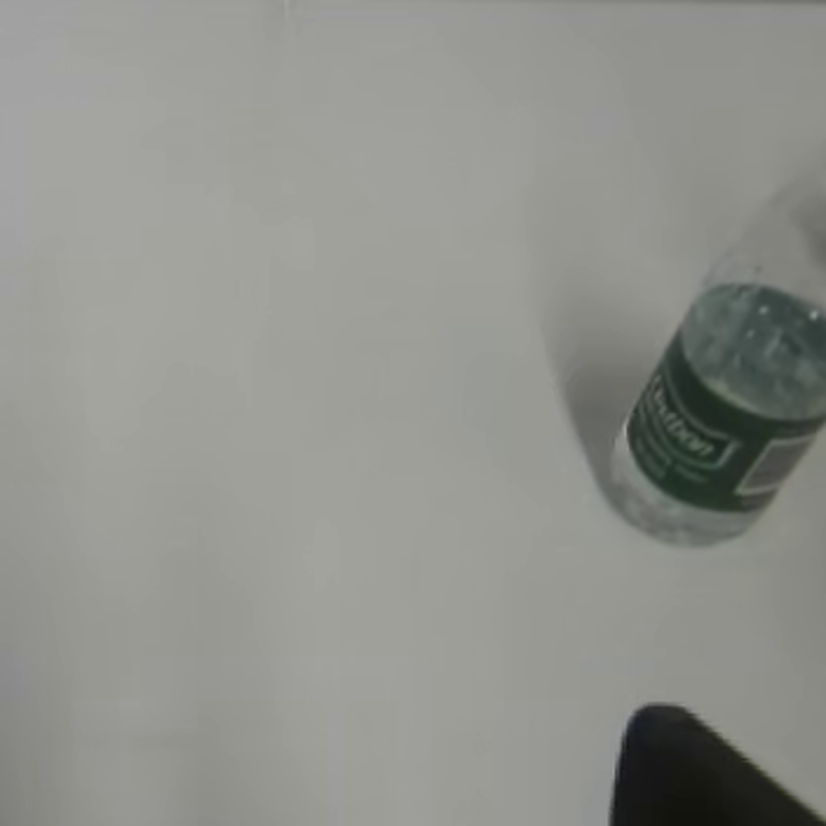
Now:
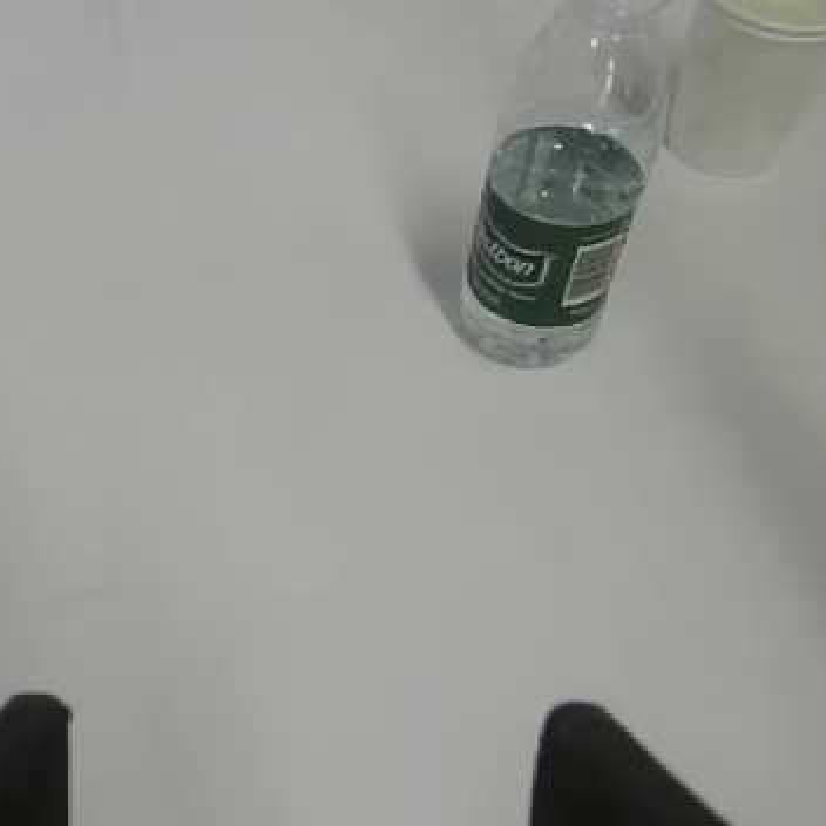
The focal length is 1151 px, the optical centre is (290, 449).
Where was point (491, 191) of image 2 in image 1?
[681, 355]
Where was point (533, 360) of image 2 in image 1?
[681, 537]
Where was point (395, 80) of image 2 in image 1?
[566, 176]
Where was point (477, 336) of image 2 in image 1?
[623, 498]
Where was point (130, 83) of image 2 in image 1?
[281, 130]
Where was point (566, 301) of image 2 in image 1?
[740, 490]
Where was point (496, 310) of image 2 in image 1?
[656, 481]
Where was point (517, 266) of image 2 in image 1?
[694, 443]
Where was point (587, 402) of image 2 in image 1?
[735, 596]
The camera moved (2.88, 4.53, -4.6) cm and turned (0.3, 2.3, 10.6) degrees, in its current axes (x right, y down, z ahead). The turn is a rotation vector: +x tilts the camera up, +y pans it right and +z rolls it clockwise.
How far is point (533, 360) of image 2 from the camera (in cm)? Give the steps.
In image 1: (681, 537)
Lens distortion: small
Without the rotation = (681, 537) rotated by (-0.3, -2.3, -10.6) degrees = (640, 474)
Shift in y = 474 - 360 = 114 px
Pixels from centre = 474 - 449 = 25 px
Depth = (focal length · move down - pixels from centre · move ahead) / shift = (1151 · 4.53 - 25 · (-4.6)) / 114 = (5214.03 - (-115)) / 114 = 5329.03 / 114 = 46.7 cm
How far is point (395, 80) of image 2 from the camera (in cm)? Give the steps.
In image 1: (566, 176)
Lens distortion: small
Without the rotation = (566, 176) rotated by (-0.3, -2.3, -10.6) degrees = (464, 143)
Shift in x = 464 - 395 = 69 px
Pixels from centre = 464 - 290 = 174 px
Depth = (focal length · move right - pixels from centre · move ahead) / shift = (1151 · 2.88 - 174 · (-4.6)) / 69 = (3314.88 - (-800.4)) / 69 = 4115.28 / 69 = 59.6 cm
